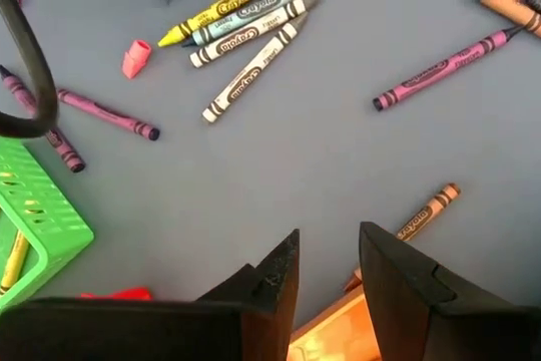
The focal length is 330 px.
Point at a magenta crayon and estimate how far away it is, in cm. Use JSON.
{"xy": [473, 53], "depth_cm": 18.4}
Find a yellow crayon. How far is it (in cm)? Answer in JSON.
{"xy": [205, 16], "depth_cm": 20.1}
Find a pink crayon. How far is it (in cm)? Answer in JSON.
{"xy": [14, 84], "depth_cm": 21.9}
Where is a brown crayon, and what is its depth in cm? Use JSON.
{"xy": [446, 196], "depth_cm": 18.9}
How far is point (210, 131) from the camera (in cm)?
21.1
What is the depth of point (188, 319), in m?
0.035
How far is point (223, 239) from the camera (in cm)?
21.3
